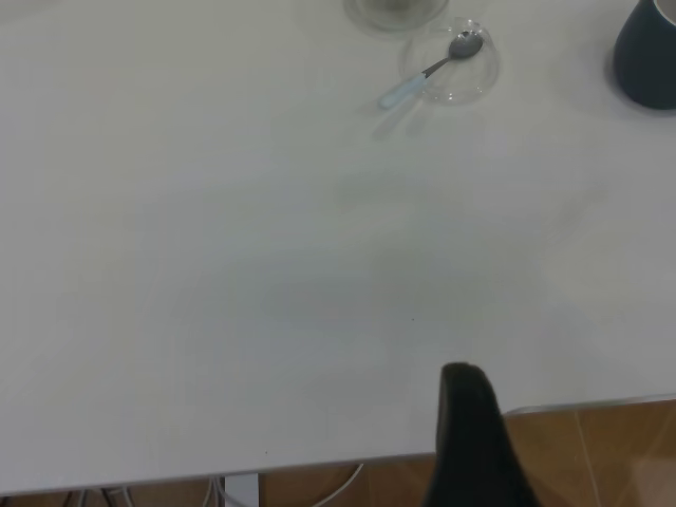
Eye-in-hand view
[request] Camera distance of the spoon at (428, 72)?
[reply] Its depth is about 0.584 m.
[request] Depth of the spot at (567, 449) from the viewer?
[reply] It's 1.199 m away.
[request] Which sits in front relative to the camera, the spot at (177, 261) or the spot at (97, 60)?
[reply] The spot at (177, 261) is nearer.
[request] Can you tell how far the spot at (352, 176) is from the camera?
[reply] Maybe 0.544 m.
